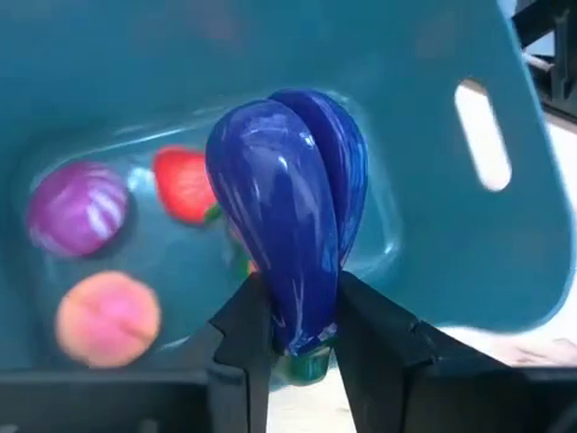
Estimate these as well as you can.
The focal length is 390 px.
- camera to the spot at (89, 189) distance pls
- about 20.1 centimeters
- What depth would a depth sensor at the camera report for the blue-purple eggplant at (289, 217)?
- about 8.4 centimeters
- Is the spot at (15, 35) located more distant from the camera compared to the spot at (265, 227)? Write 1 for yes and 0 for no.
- 1
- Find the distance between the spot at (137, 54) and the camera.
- about 18.6 centimeters
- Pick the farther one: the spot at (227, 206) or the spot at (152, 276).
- the spot at (152, 276)
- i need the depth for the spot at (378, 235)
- about 28.3 centimeters
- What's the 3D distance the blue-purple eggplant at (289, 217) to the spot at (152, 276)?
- about 18.1 centimeters
